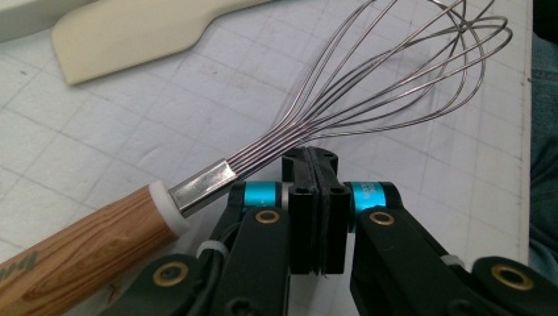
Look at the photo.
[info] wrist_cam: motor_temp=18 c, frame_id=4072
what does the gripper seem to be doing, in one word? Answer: grasping
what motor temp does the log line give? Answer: 18 c
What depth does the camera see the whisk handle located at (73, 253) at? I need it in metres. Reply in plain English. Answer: The whisk handle located at (73, 253) has a depth from the camera of 0.079 metres.
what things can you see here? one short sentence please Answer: there's a wire whisk with a wooden handle, a cream spatula-like tool and a black gripper on a white surface with grid lines.
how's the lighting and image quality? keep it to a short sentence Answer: the light is a bit dim and the picture is slightly grainy, but things are clear enough to make out.
